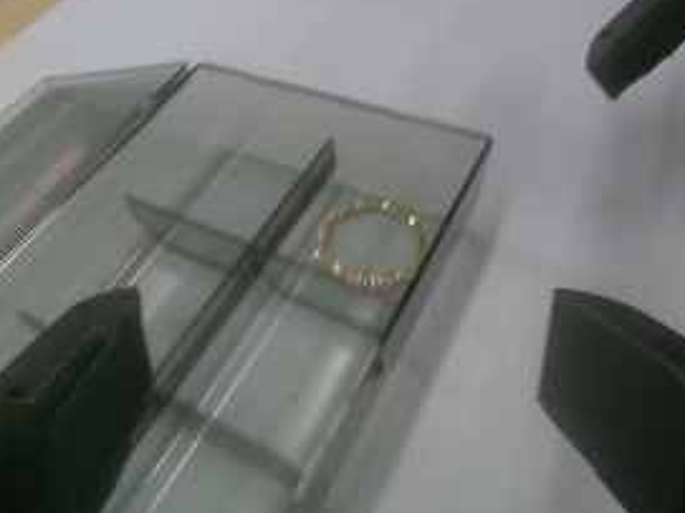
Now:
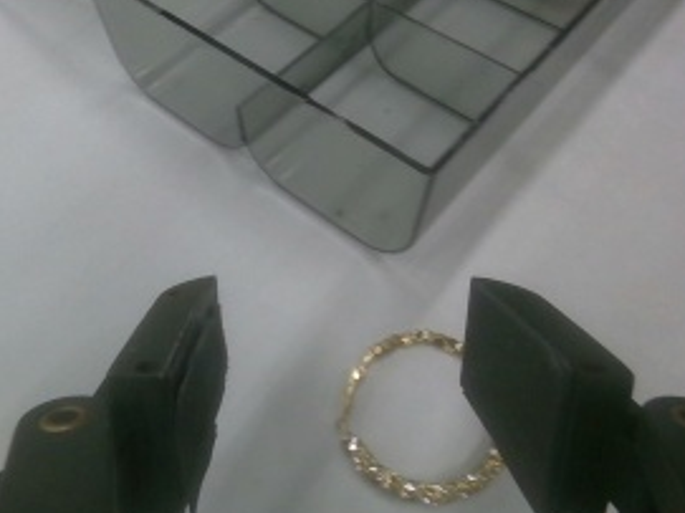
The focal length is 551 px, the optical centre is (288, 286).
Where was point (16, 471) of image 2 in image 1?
on the gripper
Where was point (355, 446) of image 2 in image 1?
out of view
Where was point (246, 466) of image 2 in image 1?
out of view
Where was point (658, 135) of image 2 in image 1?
[482, 450]
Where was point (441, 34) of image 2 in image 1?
[251, 359]
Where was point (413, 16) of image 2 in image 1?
[221, 342]
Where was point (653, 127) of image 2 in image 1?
[476, 440]
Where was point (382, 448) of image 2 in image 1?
out of view
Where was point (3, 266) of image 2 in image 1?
out of view
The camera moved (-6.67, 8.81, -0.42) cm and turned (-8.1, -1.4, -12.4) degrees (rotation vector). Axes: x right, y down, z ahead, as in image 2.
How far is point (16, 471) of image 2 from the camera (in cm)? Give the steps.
In image 1: it moves with the camera, so can't triangulate
Estimated depth ≈ 5.7 cm
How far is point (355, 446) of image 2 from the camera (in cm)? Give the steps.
In image 1: out of view, so can't triangulate
Estimated depth ≈ 13.4 cm
